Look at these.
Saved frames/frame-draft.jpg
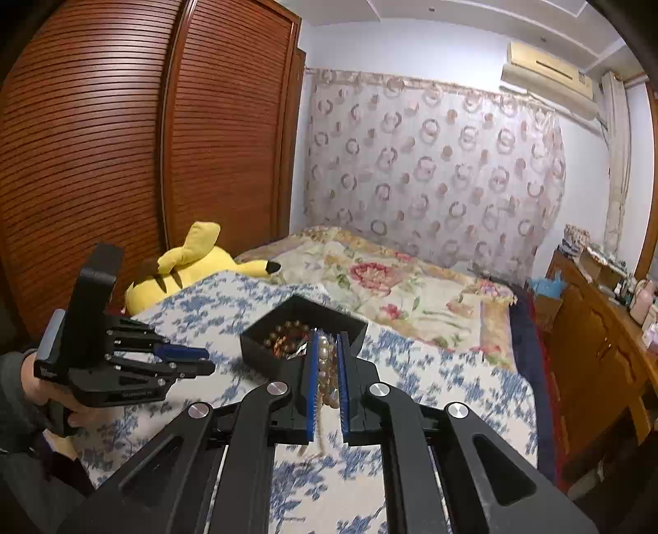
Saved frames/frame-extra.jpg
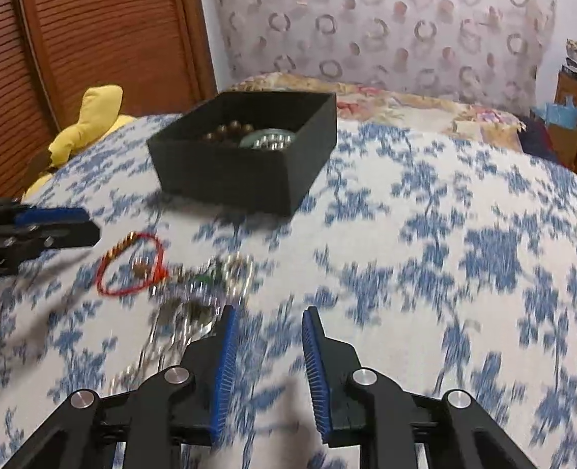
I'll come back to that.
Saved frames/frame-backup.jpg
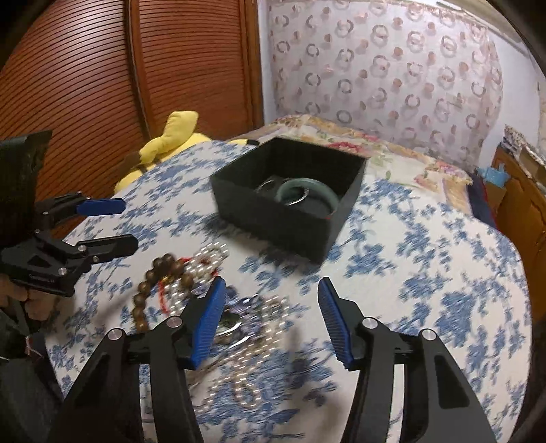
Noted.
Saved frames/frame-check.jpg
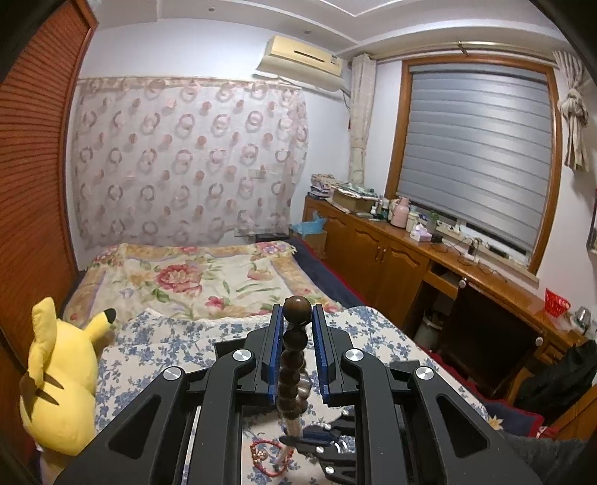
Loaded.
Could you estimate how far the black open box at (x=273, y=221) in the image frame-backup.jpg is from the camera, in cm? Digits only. 18
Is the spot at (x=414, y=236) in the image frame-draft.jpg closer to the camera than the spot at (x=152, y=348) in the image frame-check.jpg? Nope.
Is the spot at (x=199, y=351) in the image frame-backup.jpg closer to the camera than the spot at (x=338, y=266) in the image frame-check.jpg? Yep.
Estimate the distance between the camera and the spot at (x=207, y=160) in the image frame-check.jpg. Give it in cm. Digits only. 181
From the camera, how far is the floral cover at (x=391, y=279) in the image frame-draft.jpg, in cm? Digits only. 120
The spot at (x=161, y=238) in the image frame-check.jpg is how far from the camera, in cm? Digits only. 187
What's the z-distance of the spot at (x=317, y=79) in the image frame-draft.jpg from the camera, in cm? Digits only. 184
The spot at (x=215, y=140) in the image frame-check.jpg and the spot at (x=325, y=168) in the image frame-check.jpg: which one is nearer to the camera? spot at (x=215, y=140) in the image frame-check.jpg
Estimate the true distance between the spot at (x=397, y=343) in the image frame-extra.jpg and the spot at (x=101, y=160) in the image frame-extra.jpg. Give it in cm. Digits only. 41
